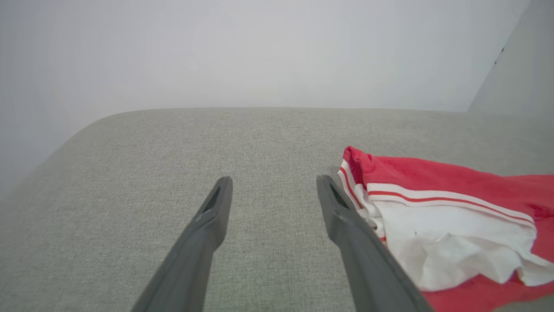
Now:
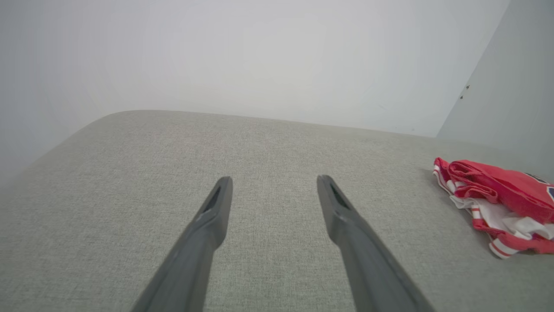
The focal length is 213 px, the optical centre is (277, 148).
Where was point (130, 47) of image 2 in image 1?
[111, 38]
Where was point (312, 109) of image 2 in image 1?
[327, 91]
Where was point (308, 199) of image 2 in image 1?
hidden
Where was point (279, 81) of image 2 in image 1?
[287, 61]
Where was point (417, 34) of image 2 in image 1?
out of view
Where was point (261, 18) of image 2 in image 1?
out of view
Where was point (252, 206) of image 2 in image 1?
[280, 240]
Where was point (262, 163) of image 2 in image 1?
[283, 171]
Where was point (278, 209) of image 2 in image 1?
[316, 242]
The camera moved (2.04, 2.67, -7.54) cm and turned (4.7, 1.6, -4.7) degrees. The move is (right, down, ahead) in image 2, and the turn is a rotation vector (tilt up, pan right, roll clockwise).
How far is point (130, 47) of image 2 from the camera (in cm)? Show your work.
In image 1: (111, 38)
Lens distortion: too large to triangulate
Estimated depth: about 56.3 cm
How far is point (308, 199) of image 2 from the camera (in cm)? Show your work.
In image 1: hidden, so can't triangulate
Estimated depth: about 27.4 cm
